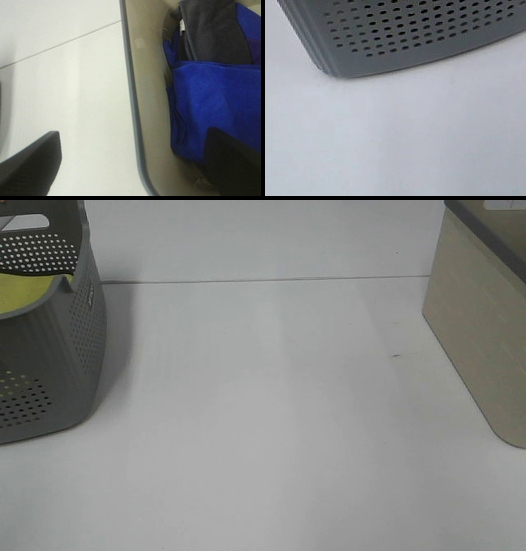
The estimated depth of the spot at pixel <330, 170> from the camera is 39 cm.
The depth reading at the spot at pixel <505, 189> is 36 cm.
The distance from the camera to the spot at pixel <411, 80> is 42 cm.
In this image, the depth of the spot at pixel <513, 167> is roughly 37 cm.
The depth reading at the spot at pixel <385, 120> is 41 cm.
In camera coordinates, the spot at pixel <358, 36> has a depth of 37 cm.
